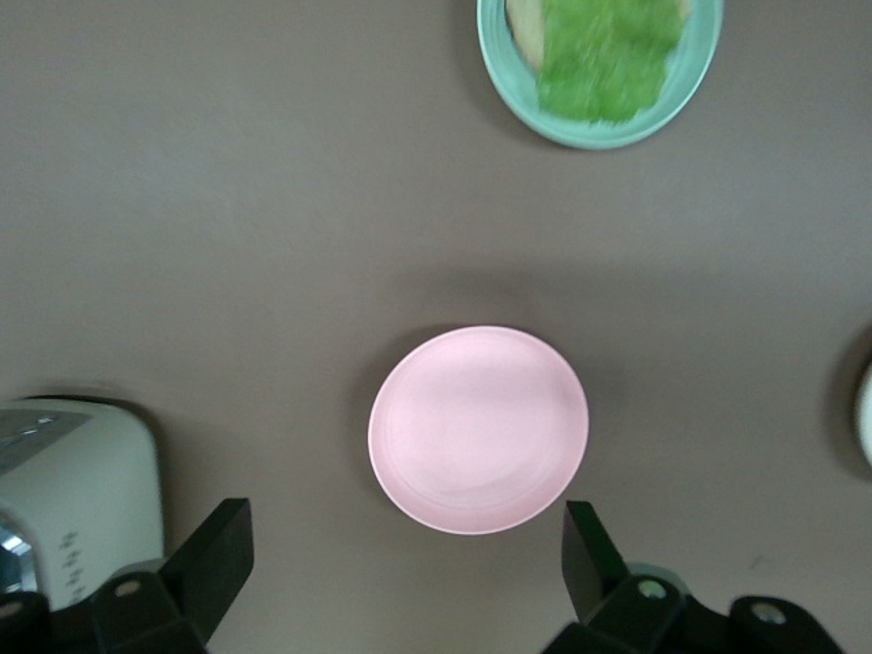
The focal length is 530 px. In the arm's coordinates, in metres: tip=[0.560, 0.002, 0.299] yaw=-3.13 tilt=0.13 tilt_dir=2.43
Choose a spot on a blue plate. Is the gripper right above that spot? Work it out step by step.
Blue plate: pixel (512, 78)
Going straight down, the gripper lands at: (394, 343)
Gap right in the picture ≈ 0.101 m
Gap up in the picture ≈ 0.216 m
Picture right, in the arm's axes = (cos(yaw), sin(yaw)) = (cos(-3.13), sin(-3.13)) = (-1.000, -0.012)
Picture up, in the arm's axes = (-sin(yaw), cos(yaw)) = (0.012, -1.000)
Move = gap right × picture right + gap up × picture up = 0.101 × (-1.000, -0.012) + 0.216 × (0.012, -1.000) = (-0.098, -0.217) m
New position = tip + move = (0.560, 0.002) + (-0.098, -0.217) = (0.462, -0.215) m
Length of the move = √((-0.098)² + (-0.217)²) = 0.238 m
Lined up (within 0.02 m)? 0.238 ≥ 0.02, so no
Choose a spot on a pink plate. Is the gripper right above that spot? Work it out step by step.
Pink plate: pixel (480, 416)
Going straight down, the gripper lands at: (394, 343)
Gap right in the picture ≈ 0.077 m
Gap up in the picture ≈ -0.073 m
Picture right, in the arm's axes = (cos(yaw), sin(yaw)) = (cos(-3.13), sin(-3.13)) = (-1.000, -0.012)
Picture up, in the arm's axes = (-sin(yaw), cos(yaw)) = (0.012, -1.000)
Move = gap right × picture right + gap up × picture up = 0.077 × (-1.000, -0.012) + (-0.073) × (0.012, -1.000) = (-0.078, 0.072) m
New position = tip + move = (0.560, 0.002) + (-0.078, 0.072) = (0.482, 0.074) m
Length of the move = √((-0.078)² + 0.072²) = 0.106 m
Lined up (within 0.02 m)? 0.106 ≥ 0.02, so no
